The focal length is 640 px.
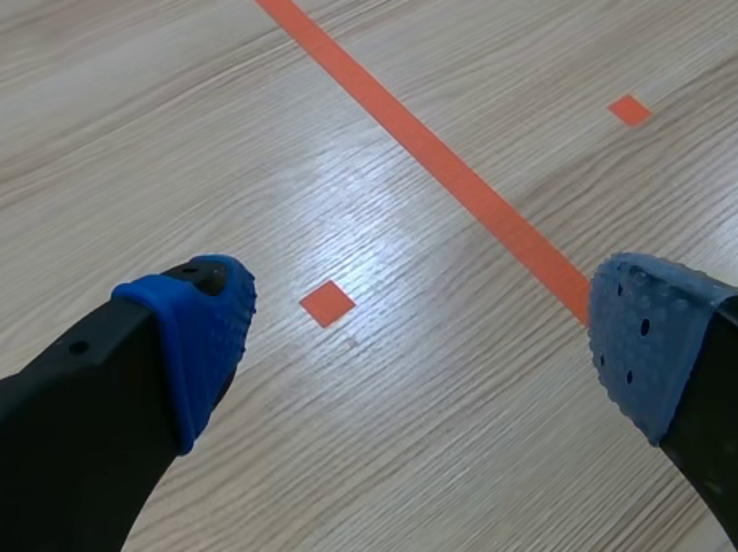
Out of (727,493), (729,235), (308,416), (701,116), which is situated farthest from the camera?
(701,116)

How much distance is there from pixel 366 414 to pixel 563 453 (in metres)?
0.09

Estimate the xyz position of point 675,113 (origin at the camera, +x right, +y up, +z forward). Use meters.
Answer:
(0.174, 0.092, 0.353)

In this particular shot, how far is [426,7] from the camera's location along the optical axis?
0.40 metres

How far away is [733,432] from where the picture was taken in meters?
0.09

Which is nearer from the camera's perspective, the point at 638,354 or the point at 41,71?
the point at 638,354

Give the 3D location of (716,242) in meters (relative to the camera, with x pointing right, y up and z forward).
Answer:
(0.174, 0.017, 0.314)

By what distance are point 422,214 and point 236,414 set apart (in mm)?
135

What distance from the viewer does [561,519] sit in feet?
0.84

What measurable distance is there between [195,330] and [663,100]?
340mm

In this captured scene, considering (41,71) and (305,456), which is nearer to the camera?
(305,456)

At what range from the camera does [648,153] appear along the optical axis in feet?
1.12

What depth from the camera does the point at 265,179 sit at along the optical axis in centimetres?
34.1

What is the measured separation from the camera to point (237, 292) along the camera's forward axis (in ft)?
0.38

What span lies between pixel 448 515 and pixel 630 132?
0.749 ft

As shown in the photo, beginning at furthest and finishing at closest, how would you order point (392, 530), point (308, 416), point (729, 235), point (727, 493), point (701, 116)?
point (701, 116)
point (729, 235)
point (308, 416)
point (392, 530)
point (727, 493)

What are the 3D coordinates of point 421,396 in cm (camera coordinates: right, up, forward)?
(2.3, -5.3, 28.2)

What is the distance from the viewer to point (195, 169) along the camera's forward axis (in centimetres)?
34.6

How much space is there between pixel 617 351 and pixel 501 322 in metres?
0.18

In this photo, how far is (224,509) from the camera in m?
0.26

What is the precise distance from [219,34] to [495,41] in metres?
0.17

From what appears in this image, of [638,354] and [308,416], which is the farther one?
[308,416]

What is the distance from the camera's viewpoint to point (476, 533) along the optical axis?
255mm
